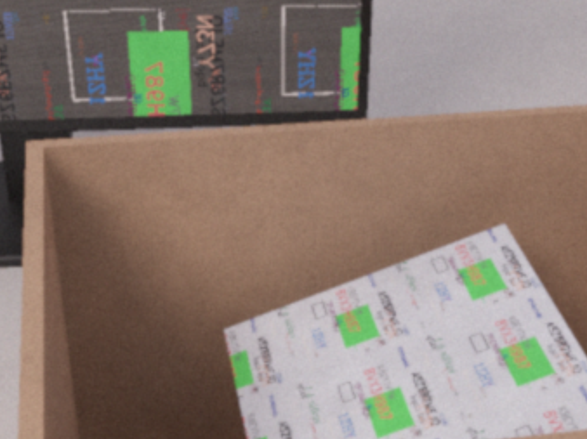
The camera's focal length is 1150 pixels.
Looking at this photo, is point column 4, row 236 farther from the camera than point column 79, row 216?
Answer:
Yep
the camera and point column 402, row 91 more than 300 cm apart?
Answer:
Nope
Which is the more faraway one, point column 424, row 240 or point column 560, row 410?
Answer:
Point column 424, row 240
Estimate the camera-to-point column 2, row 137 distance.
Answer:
92.5 cm
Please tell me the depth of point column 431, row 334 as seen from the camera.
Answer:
54.2 cm
